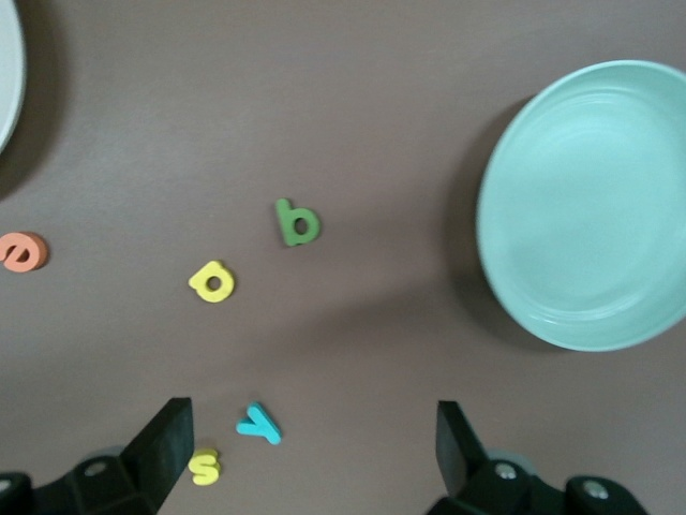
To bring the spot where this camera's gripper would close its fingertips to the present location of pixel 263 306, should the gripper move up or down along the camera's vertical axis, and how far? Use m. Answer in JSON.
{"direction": "up", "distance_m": 0.026}

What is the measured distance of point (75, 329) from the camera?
0.921ft

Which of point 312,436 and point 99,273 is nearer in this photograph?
point 99,273

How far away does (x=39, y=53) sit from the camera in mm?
250

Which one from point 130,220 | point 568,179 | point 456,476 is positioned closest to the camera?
point 456,476

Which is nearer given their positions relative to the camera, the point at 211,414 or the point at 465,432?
the point at 465,432

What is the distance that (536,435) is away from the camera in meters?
0.34

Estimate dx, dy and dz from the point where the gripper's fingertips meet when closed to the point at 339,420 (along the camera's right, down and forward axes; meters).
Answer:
(0.006, 0.063, 0.152)

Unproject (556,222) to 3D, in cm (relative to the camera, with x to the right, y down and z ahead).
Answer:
(15.4, -2.7, 30.1)

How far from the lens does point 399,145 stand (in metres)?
0.28

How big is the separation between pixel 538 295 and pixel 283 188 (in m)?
0.20

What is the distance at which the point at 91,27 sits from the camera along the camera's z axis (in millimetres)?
251

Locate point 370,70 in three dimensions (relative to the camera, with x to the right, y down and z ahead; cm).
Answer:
(1.6, -12.5, 27.4)

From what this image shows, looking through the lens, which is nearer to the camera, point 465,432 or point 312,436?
point 465,432

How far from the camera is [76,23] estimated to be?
0.819 feet

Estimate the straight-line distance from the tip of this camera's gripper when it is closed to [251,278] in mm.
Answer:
145

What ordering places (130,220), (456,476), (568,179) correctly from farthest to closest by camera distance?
(568,179), (130,220), (456,476)

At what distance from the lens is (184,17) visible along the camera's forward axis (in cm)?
25.6

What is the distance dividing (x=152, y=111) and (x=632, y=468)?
0.47m

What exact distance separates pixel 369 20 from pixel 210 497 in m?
0.36

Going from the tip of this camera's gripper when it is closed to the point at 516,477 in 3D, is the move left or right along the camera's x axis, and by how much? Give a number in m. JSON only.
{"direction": "right", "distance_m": 0.053}

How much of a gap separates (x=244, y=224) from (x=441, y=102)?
15.8 centimetres

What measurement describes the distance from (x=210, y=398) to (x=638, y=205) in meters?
0.35

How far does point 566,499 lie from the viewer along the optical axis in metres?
0.10

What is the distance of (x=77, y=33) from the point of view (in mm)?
251

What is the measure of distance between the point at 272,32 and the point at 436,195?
0.15m

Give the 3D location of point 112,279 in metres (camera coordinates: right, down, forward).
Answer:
(-0.158, 0.014, 0.278)
